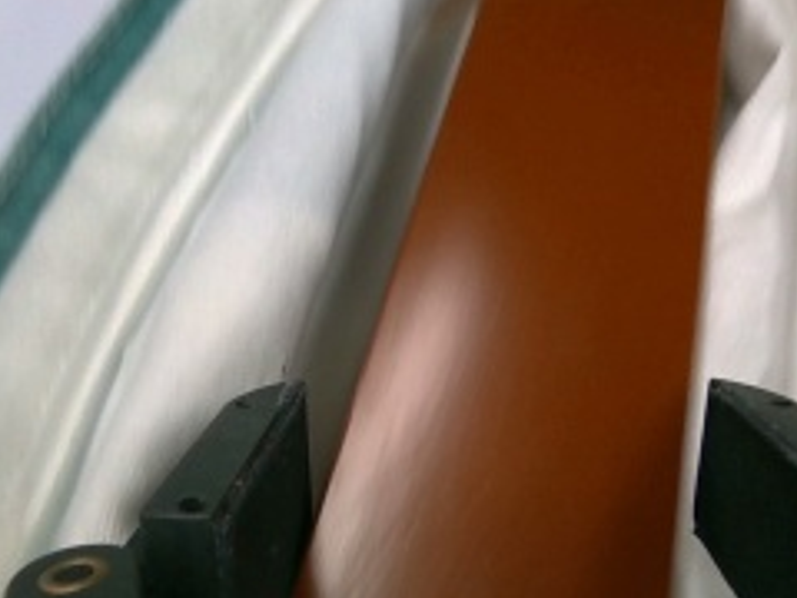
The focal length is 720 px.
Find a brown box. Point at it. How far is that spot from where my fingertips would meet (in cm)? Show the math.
Where the fingertips would meet: at (493, 440), depth ≈ 11.4 cm
Brown box: at (526, 430), depth ≈ 9.1 cm
Forward = object depth − fingertip depth = 9.1 − 11.4 = -2.3 cm
Right of the fingertips ≈ 0.2 cm
Down from the fingertips ≈ -0.3 cm
Total distance = √(forward² + right² + down²) = √((-2.3)² + 0.2² + (-0.3)²) = 2.3 cm
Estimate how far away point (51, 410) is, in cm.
16.5
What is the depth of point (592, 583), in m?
0.08
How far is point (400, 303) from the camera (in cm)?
9.7
